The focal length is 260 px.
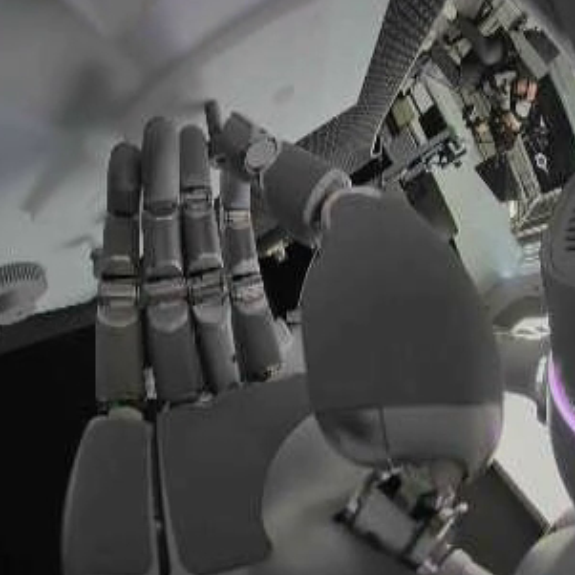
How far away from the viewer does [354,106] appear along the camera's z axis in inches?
9.46

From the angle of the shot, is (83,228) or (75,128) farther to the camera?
(83,228)

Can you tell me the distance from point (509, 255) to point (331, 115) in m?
3.91

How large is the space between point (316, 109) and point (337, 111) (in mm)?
42

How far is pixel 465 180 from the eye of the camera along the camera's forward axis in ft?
9.28

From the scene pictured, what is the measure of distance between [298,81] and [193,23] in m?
0.09

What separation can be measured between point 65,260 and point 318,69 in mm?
223

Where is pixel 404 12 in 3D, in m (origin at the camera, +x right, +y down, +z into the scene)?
(0.086, -0.153, 0.125)

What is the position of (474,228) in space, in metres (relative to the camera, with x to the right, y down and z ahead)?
(2.619, -0.556, 2.964)

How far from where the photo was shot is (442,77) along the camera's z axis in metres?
2.04

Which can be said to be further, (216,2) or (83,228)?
(83,228)

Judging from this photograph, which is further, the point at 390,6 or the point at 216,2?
the point at 390,6

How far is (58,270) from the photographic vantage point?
0.530 ft

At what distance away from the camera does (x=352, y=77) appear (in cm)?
17.4

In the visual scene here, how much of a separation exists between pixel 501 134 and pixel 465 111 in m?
0.45

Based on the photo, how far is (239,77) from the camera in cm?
10.7

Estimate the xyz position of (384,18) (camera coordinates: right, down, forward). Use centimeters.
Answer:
(6.8, -14.4, 12.5)

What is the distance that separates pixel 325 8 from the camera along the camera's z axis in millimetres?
91

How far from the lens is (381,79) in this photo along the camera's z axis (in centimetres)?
21.4

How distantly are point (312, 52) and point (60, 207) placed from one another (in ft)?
0.53

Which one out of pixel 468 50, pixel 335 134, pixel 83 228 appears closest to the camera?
pixel 83 228

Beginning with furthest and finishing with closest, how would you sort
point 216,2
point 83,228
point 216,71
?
point 83,228 → point 216,71 → point 216,2

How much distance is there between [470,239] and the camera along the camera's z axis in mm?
3045
